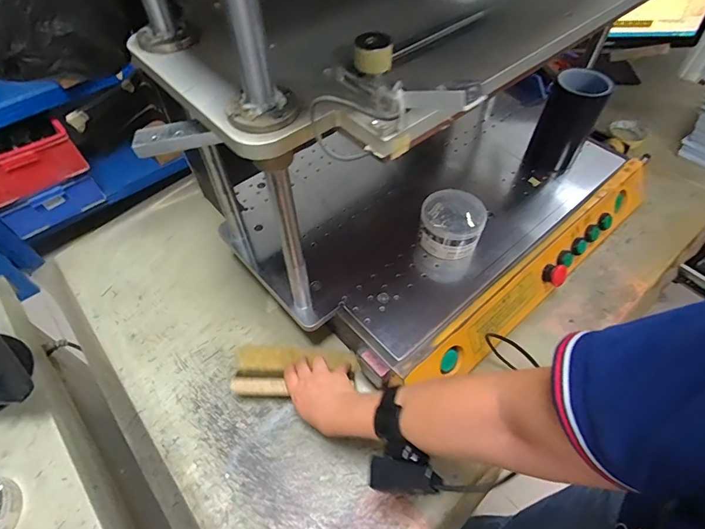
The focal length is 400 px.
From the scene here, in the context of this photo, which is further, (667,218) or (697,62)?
(697,62)

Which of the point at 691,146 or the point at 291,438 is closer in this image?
the point at 291,438

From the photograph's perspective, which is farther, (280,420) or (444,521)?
(280,420)

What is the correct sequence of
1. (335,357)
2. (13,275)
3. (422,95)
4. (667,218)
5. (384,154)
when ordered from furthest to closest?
(13,275) → (667,218) → (335,357) → (384,154) → (422,95)

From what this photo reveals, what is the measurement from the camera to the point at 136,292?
72.3 cm

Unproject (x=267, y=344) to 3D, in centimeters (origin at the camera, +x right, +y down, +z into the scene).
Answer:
(-14.0, 13.2, 66.3)

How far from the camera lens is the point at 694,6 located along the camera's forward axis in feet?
3.135

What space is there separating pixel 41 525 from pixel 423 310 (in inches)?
22.56

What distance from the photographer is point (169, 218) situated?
801 millimetres

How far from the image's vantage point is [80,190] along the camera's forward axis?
156.1 cm

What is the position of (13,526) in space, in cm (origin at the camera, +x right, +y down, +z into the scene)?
(-42.9, 33.2, 49.9)

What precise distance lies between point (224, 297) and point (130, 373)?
0.614 ft

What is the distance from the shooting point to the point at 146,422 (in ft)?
1.923

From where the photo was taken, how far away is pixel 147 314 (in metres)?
0.698

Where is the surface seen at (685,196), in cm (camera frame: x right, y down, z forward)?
(67.7, -13.7, 83.5)

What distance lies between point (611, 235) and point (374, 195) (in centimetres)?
46.0

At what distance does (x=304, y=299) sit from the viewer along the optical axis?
23.47 inches

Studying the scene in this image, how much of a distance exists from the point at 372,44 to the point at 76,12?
38.6 cm

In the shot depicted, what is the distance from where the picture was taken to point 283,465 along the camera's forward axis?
1.803ft

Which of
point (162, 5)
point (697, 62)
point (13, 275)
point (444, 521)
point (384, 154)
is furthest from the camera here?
point (13, 275)

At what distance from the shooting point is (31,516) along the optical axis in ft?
1.664

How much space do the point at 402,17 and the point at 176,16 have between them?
0.256 m

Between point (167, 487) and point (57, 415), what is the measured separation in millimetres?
210
